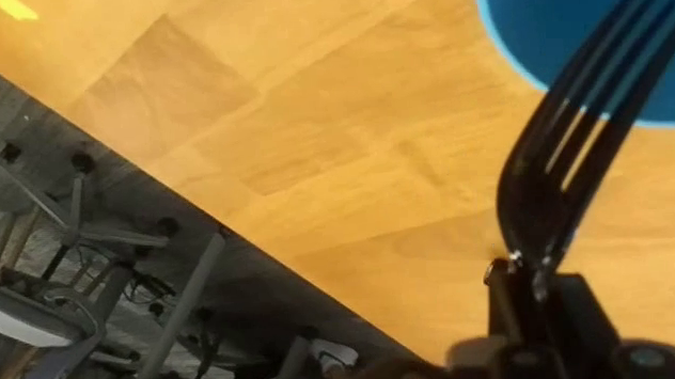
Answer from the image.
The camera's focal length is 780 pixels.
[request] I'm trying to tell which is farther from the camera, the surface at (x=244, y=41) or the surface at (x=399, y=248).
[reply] the surface at (x=399, y=248)
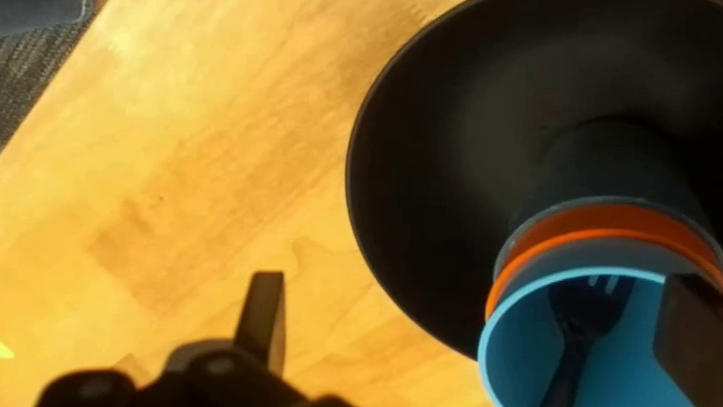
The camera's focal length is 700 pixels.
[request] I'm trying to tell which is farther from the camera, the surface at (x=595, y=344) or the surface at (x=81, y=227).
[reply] the surface at (x=81, y=227)
